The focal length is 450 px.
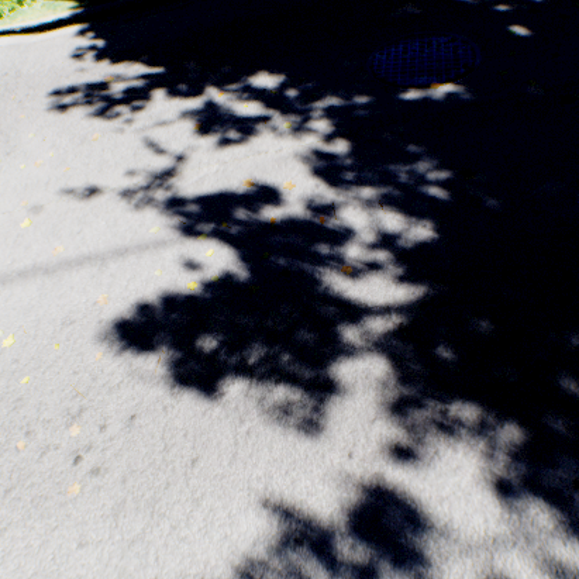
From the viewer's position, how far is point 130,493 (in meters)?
2.64

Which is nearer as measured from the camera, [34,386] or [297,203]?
[34,386]

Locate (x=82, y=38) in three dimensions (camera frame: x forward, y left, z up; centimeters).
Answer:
(696, 310, 370)

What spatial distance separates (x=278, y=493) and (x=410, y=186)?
2.73 meters

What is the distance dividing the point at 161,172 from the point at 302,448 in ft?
10.4

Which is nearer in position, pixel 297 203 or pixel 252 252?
pixel 252 252

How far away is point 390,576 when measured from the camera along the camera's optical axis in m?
2.21

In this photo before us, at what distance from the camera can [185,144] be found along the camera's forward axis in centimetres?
485

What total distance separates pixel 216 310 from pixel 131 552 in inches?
67.0

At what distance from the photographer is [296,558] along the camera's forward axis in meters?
2.31

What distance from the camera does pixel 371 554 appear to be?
228 centimetres

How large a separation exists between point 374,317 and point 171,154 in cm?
289

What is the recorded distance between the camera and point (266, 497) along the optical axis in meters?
2.52

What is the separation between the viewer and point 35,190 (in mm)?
4740

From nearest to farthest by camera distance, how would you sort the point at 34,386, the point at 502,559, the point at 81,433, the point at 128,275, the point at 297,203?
1. the point at 502,559
2. the point at 81,433
3. the point at 34,386
4. the point at 128,275
5. the point at 297,203

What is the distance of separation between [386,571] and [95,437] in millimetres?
1982

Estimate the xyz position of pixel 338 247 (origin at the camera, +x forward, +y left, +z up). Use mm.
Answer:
(3650, -388, 324)

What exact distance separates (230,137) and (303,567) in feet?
13.1

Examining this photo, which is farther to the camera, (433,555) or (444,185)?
(444,185)

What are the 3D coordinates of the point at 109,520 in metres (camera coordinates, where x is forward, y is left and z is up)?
(2.56, 1.08, -1.39)

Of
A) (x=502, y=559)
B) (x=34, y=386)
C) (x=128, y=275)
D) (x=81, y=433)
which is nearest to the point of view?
(x=502, y=559)

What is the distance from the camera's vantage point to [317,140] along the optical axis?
14.9 ft

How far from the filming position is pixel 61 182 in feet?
15.6
